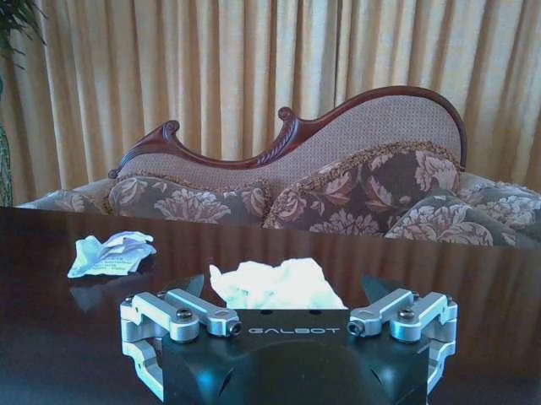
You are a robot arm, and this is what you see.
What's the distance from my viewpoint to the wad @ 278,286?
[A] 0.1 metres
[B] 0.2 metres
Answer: B
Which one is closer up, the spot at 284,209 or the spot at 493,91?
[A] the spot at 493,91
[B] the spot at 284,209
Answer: B
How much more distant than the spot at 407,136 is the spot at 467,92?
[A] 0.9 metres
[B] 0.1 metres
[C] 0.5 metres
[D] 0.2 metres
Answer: C
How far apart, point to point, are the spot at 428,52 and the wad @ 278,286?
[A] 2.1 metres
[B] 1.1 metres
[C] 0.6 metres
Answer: A
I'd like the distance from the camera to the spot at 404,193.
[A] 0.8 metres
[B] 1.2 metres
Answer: B
